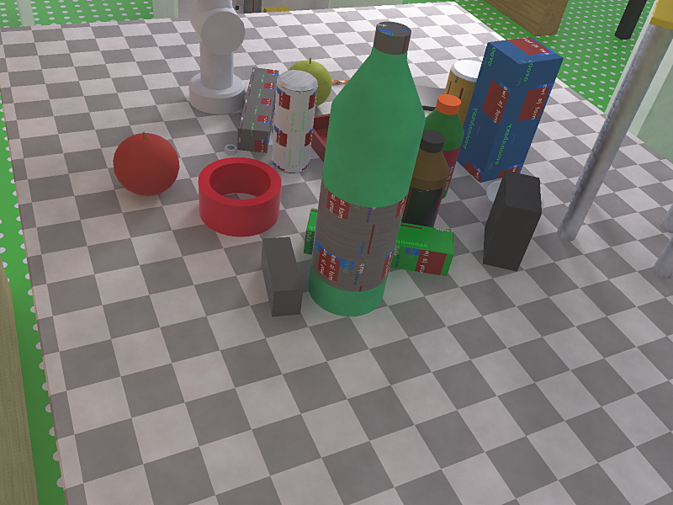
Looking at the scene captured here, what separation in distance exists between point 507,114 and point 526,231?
7.67 inches

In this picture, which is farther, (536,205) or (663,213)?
(663,213)

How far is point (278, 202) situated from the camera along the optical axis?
0.799 m

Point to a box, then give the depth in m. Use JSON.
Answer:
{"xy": [511, 220], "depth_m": 0.755}

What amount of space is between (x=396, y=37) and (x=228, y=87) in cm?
51.2

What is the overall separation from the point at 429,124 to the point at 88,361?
1.634ft

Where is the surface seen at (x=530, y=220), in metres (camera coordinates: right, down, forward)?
(0.227, -0.038, 0.749)

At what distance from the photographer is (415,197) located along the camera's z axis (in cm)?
77.6

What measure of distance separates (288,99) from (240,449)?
1.463 feet

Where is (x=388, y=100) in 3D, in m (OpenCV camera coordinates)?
(0.044, -0.130, 0.551)

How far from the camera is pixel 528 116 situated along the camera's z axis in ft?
2.929

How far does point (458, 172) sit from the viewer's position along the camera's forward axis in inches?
37.53

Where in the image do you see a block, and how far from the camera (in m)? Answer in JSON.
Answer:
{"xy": [281, 277], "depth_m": 0.689}

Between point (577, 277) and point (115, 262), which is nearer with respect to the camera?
point (115, 262)

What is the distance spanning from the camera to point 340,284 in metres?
0.682

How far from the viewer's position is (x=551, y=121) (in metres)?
1.107

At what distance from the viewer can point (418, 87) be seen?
3.682 ft

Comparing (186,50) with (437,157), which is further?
(186,50)

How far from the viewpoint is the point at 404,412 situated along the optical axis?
627 millimetres
